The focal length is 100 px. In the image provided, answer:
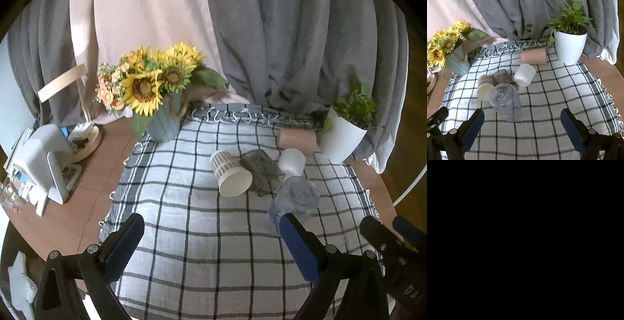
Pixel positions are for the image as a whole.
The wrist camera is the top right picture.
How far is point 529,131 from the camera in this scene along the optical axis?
0.28m

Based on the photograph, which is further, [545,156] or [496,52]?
[496,52]

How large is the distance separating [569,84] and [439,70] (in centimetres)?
84.7

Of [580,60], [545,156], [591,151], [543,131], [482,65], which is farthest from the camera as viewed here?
[482,65]

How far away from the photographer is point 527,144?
0.25 meters

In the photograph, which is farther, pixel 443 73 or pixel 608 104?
pixel 443 73

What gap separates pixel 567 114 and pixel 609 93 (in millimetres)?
363

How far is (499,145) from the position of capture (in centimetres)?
25.5

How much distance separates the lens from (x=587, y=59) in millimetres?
447

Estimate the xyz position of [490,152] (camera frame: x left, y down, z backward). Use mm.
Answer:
(100, 214, -238)

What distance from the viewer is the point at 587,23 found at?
0.39 metres

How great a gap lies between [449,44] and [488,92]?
0.826 feet

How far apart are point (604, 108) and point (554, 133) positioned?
19.3 cm

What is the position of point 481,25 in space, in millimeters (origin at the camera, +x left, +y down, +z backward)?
(236, -294, -475)

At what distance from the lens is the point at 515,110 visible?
0.25m

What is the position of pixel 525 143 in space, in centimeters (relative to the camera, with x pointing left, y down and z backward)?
(-0.1, 17.5, -25.3)

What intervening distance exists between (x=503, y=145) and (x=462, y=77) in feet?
1.34

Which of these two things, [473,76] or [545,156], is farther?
[473,76]

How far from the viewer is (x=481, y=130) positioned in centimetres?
29.1

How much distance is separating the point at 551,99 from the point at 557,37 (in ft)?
0.76

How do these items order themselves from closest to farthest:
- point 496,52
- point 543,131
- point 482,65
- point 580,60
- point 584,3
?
point 543,131
point 584,3
point 580,60
point 482,65
point 496,52

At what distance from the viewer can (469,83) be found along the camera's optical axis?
1.452 feet

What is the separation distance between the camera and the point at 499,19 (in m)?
0.43
